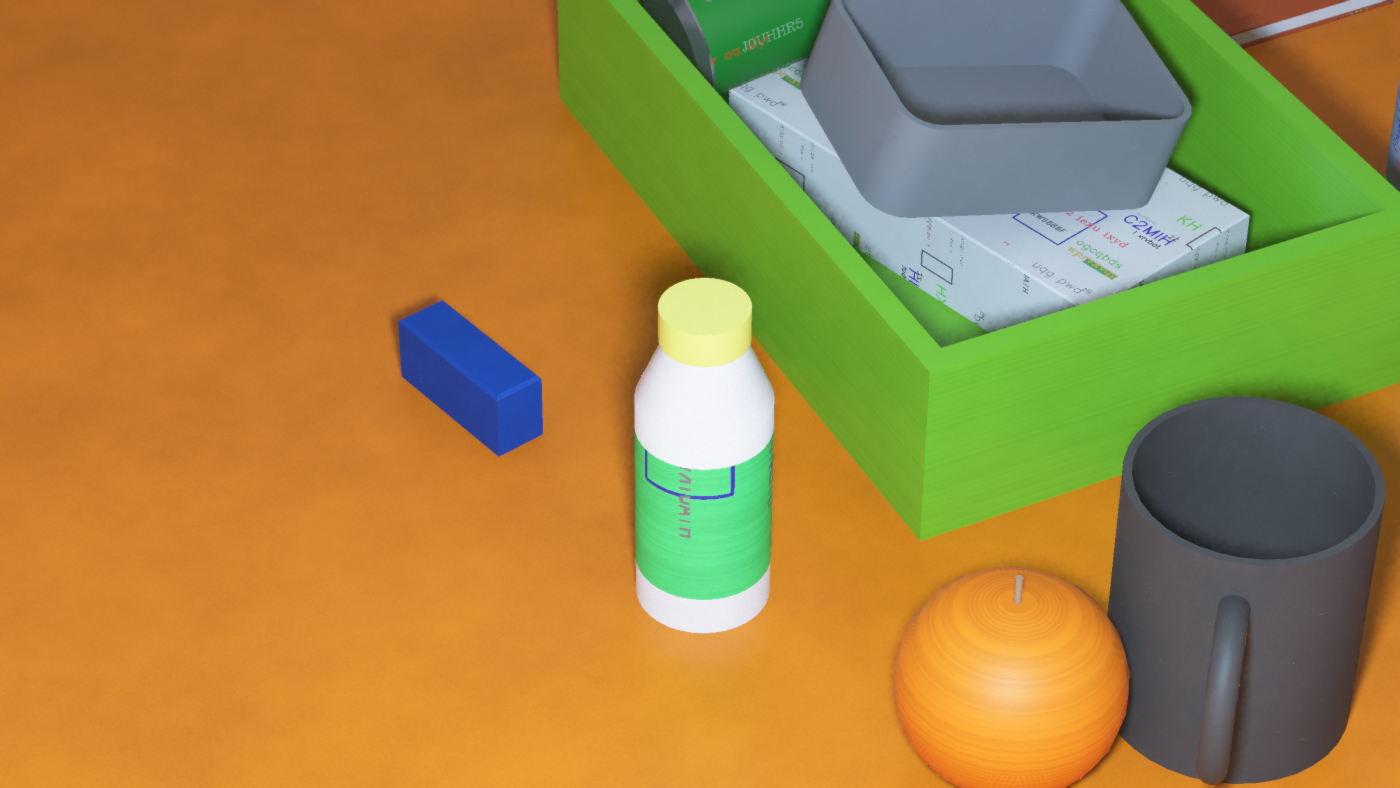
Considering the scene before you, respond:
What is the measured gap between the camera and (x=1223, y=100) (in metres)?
1.36

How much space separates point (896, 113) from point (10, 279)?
1.142ft

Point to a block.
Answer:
(471, 378)

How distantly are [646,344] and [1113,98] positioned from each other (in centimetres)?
20.0

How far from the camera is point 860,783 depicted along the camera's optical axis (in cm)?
115.8

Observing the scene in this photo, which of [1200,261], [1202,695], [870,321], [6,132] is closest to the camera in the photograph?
[1202,695]

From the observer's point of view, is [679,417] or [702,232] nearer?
[679,417]

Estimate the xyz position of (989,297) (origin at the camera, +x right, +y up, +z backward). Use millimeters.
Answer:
(106, 35, -1325)

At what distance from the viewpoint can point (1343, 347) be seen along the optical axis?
129.3 centimetres

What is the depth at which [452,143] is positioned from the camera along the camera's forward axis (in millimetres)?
1433

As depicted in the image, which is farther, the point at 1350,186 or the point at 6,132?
the point at 6,132

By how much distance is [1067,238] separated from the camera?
4.327ft

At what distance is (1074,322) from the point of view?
1223 millimetres

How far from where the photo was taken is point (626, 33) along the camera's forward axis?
1369 millimetres

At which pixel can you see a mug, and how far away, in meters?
(1233, 624), 1.096 meters

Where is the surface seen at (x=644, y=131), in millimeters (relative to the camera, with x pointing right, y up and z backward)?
(-21, 100, -1381)

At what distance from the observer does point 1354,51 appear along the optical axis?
4.880 feet

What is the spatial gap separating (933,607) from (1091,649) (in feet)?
0.17

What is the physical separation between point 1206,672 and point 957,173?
0.23 metres
